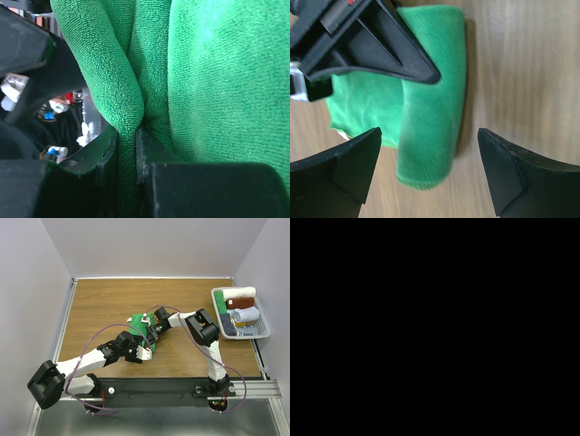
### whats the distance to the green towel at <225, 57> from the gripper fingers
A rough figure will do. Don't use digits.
eight centimetres

